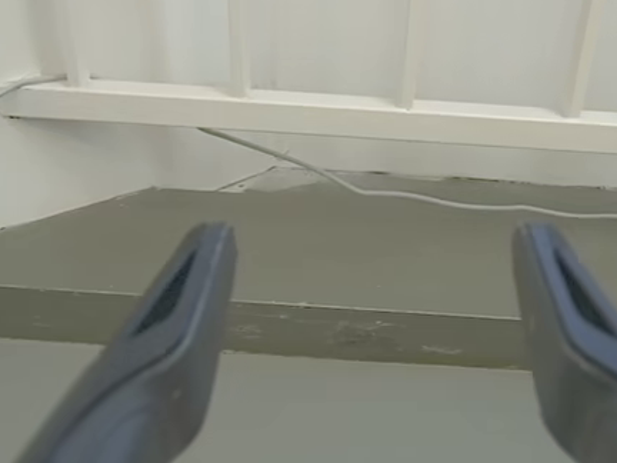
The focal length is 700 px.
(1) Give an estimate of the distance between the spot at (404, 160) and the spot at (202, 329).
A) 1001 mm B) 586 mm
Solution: A
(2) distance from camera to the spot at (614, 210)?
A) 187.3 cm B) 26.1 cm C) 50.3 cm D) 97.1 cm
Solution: D
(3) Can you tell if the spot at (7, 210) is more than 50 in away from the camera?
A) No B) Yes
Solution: A
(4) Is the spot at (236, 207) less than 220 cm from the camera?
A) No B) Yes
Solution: B
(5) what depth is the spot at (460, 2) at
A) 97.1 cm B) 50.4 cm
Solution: A
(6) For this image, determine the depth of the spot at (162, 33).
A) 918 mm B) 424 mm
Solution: A
